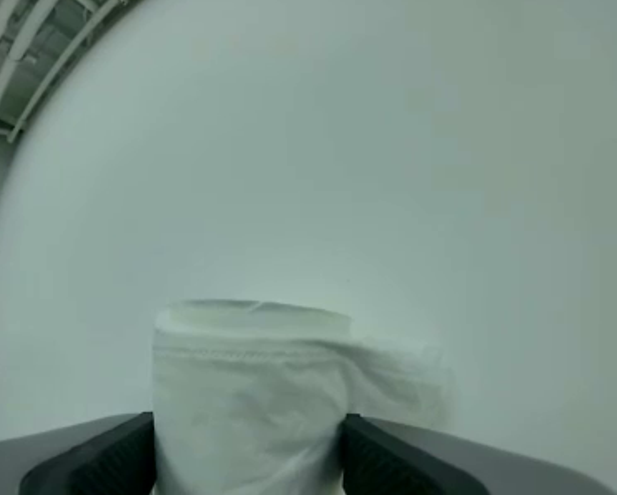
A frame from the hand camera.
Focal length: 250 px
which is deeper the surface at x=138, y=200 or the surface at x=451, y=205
The surface at x=138, y=200 is the farther one.
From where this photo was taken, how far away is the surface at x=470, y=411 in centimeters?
I'd say 11.0 cm.
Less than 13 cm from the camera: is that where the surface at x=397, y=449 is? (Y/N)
Y.
